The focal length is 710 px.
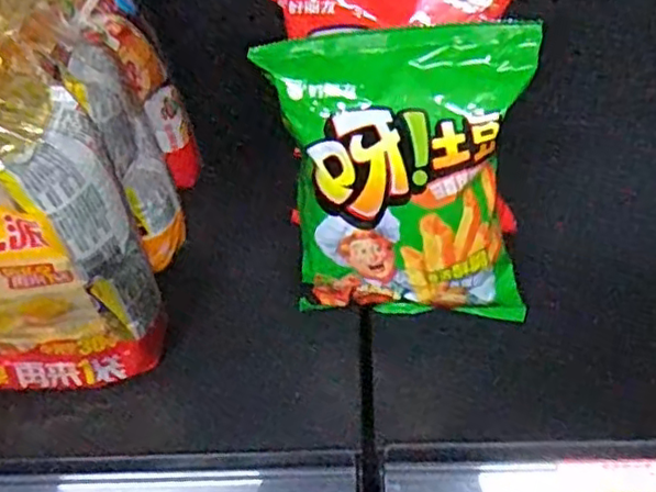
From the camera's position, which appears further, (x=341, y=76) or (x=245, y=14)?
(x=245, y=14)

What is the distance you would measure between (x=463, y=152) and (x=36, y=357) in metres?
0.28

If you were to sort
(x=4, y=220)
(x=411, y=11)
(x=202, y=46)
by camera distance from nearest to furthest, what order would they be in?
1. (x=4, y=220)
2. (x=411, y=11)
3. (x=202, y=46)

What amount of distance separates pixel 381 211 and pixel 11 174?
7.49 inches

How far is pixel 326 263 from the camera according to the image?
437 millimetres

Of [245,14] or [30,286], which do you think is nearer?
[30,286]

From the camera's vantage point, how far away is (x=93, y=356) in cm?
43.7

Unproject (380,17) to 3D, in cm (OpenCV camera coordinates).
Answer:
(3.2, -13.7, 42.3)

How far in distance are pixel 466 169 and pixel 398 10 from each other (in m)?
0.11

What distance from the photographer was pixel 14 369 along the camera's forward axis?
0.44m

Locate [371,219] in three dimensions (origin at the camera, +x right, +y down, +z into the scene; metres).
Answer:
(0.025, -0.015, 0.399)

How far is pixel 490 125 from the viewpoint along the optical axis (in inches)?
14.62

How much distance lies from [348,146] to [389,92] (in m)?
0.04

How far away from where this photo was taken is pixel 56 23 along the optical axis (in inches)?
18.81

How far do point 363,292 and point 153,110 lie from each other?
229mm

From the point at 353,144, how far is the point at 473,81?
0.07 m

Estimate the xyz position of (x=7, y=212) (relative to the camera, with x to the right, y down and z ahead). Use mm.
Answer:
(-162, -17, 359)

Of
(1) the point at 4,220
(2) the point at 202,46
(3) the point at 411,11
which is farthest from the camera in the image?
(2) the point at 202,46

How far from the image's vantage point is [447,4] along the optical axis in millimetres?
417

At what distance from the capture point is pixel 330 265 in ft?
1.44

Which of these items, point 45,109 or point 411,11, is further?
point 411,11

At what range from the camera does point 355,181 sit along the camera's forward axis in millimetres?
391

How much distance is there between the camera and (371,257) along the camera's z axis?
1.377ft
